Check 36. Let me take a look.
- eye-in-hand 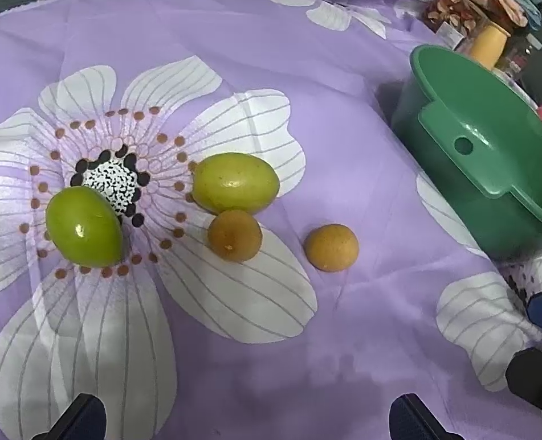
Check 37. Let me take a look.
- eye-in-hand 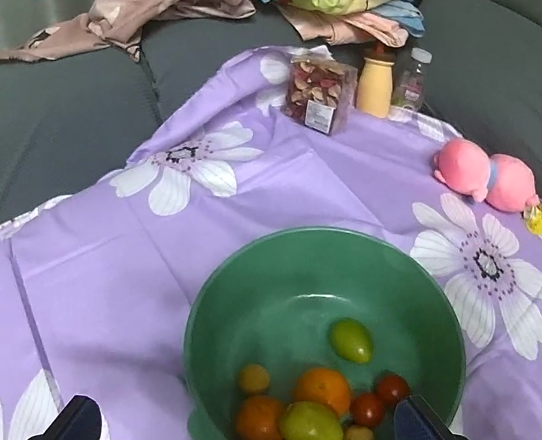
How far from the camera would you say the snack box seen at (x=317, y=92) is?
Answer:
roughly 0.537 m
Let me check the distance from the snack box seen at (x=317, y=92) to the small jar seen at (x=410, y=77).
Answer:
roughly 0.232 m
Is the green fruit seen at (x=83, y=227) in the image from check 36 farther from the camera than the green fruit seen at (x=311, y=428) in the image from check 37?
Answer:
no
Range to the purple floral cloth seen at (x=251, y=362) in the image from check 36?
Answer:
roughly 0.150 m
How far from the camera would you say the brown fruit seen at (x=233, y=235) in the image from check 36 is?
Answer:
roughly 0.165 m
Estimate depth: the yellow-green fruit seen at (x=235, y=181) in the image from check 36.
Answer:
roughly 0.176 m
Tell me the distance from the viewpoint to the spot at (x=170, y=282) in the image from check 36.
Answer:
roughly 0.164 m
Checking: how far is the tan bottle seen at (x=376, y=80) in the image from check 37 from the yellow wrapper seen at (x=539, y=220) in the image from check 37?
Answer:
roughly 0.389 m
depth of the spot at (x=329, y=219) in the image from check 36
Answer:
roughly 0.210 m
